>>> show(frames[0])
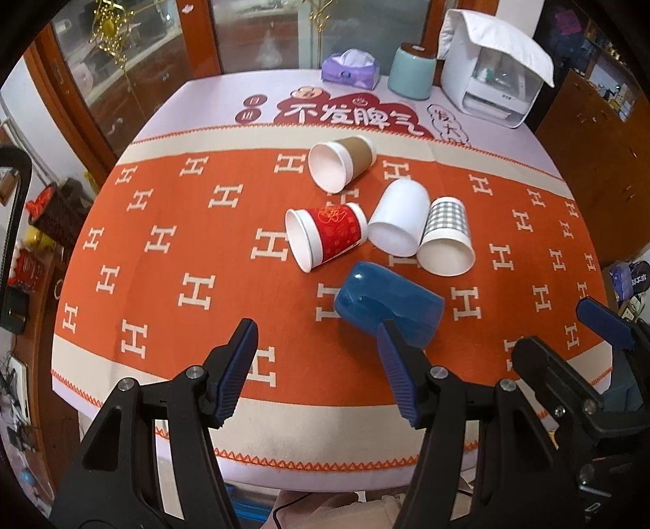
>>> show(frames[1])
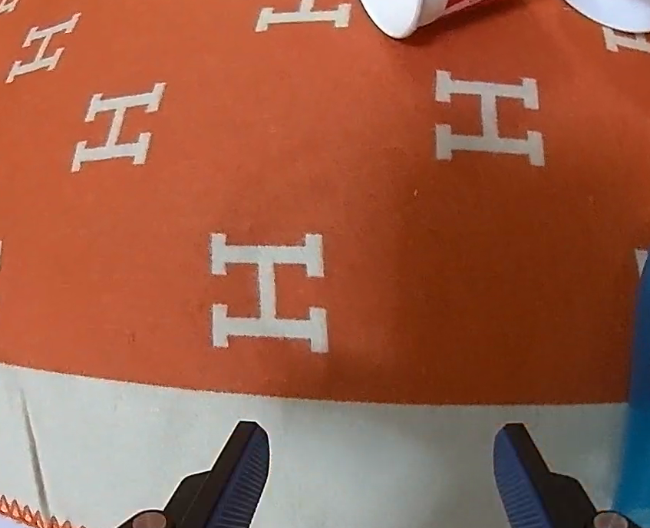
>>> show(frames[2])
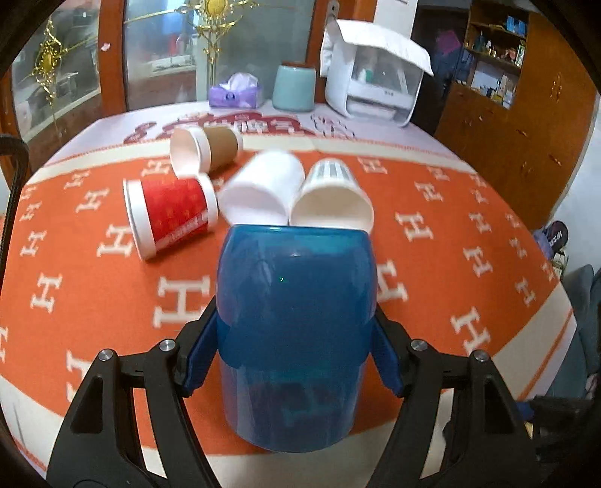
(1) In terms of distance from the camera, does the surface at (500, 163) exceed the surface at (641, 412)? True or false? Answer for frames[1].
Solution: true
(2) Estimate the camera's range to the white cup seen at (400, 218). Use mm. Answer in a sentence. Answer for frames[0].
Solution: The z-distance from the camera to the white cup seen at (400, 218) is 275 mm.
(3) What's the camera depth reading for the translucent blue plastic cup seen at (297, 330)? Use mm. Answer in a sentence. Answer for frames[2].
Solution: The camera sees the translucent blue plastic cup seen at (297, 330) at a depth of 80 mm.
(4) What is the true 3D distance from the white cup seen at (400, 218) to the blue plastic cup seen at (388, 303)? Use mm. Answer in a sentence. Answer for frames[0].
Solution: Taking depth into account, the white cup seen at (400, 218) and the blue plastic cup seen at (388, 303) are 104 mm apart.
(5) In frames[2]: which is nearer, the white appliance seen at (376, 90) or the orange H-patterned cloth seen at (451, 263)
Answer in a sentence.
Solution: Between the white appliance seen at (376, 90) and the orange H-patterned cloth seen at (451, 263), the one that comes first in depth is the orange H-patterned cloth.
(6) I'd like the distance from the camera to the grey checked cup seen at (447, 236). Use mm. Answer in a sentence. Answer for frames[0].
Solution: The estimated depth of the grey checked cup seen at (447, 236) from the camera is 252 mm.
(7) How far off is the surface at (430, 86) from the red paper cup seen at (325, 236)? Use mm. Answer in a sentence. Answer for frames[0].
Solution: The red paper cup seen at (325, 236) and the surface at (430, 86) sit about 545 mm from each other.
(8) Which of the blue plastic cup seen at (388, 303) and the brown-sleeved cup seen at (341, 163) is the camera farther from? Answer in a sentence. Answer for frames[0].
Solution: Of the blue plastic cup seen at (388, 303) and the brown-sleeved cup seen at (341, 163), the one sitting further away is the brown-sleeved cup.
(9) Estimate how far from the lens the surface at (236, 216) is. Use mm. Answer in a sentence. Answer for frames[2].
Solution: The camera sees the surface at (236, 216) at a depth of 222 mm.
